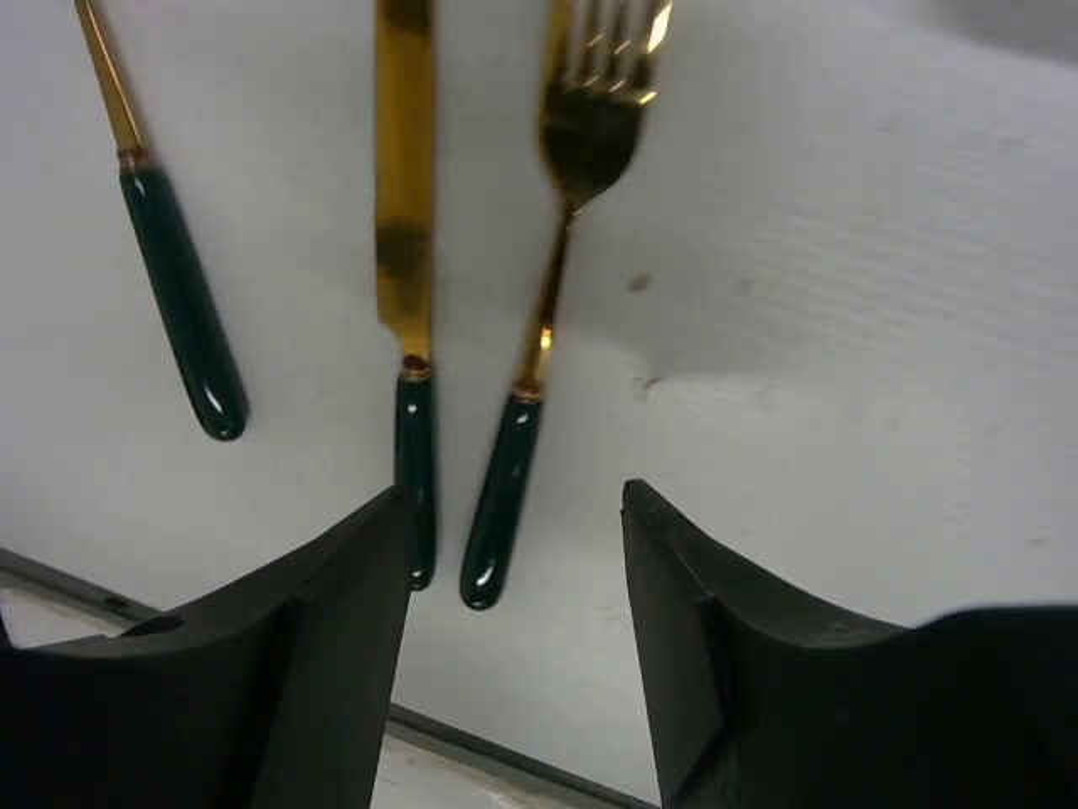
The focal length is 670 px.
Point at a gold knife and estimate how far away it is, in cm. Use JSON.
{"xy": [410, 177], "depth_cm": 16.2}
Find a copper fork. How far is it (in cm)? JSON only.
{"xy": [600, 93], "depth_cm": 14.4}
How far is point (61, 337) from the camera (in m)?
0.218
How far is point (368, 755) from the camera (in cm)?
10.3
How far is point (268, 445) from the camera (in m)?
0.221
